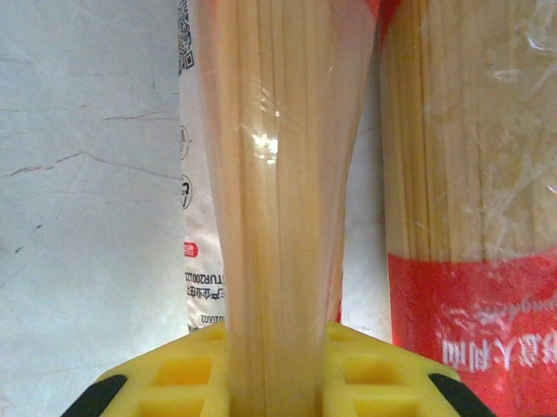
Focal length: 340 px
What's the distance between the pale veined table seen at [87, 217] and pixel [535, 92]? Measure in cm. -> ~16.7 cm
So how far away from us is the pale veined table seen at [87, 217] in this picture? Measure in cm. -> Close to 13.3 cm.
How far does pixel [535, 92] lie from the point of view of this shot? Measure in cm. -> I'd estimate 11.2 cm.
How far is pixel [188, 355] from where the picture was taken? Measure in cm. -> Pixel [188, 355] sits about 7.0 cm away.
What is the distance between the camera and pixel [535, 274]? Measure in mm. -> Estimated at 118 mm.
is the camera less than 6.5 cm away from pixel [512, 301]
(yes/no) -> no
